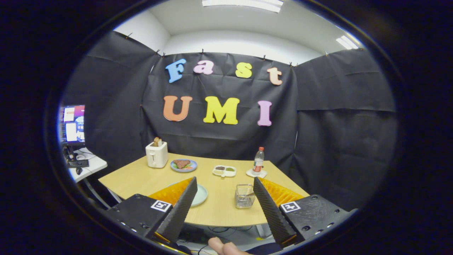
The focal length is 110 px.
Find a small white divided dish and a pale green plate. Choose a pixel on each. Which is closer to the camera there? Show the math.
Small white divided dish: pixel (224, 170), depth ≈ 76.3 cm
Pale green plate: pixel (200, 194), depth ≈ 45.4 cm
Depths: 45.4 < 76.3
Closer to the camera: pale green plate
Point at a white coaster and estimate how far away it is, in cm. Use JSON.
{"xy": [256, 174], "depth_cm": 72.1}
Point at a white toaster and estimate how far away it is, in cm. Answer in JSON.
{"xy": [156, 154], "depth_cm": 62.0}
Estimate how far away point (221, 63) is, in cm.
103.8
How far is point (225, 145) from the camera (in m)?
1.166
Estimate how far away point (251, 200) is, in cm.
38.1
